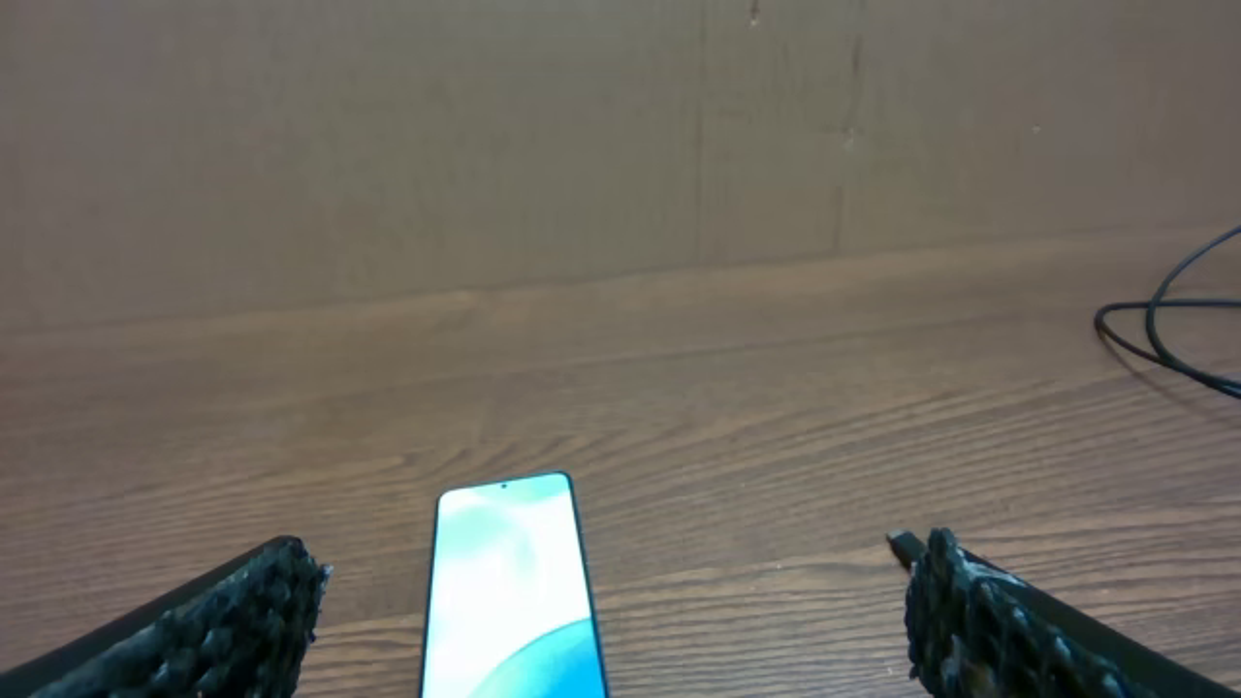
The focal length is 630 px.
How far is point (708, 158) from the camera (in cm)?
59.3
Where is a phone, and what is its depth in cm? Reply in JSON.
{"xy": [510, 638], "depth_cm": 27.0}
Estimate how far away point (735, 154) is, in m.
0.59
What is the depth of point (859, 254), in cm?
65.0
